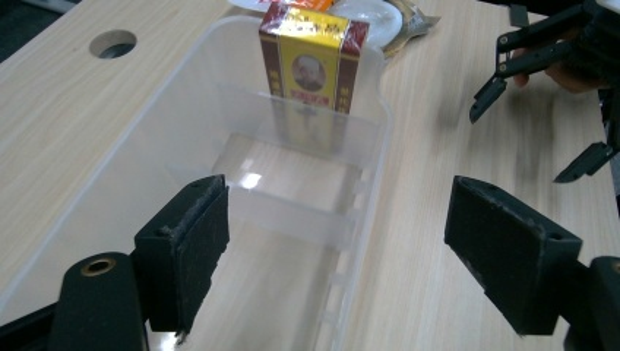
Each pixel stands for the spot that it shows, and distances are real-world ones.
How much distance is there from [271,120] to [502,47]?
7.83 inches

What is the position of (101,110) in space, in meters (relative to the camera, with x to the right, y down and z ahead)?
(-0.201, -0.063, 0.303)

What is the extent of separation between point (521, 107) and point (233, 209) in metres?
0.303

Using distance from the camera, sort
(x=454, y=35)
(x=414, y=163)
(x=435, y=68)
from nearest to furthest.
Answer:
(x=414, y=163)
(x=435, y=68)
(x=454, y=35)

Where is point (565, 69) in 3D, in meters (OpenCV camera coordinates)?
(0.218, -0.091, 0.270)

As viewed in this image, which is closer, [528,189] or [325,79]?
[325,79]

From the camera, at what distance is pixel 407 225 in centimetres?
25.4

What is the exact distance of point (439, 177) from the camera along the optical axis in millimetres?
278

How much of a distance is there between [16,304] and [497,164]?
1.118 feet

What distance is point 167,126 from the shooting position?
207 mm

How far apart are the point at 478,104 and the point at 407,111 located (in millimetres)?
68

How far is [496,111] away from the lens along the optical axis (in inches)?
12.57

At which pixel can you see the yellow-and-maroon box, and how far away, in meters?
(310, 72), 0.198 meters

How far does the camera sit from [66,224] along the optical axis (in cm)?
15.5

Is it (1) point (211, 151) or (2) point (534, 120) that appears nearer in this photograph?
(1) point (211, 151)

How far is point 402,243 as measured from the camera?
0.246 metres

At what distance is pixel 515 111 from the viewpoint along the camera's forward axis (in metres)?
0.320

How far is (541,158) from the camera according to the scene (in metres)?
0.293
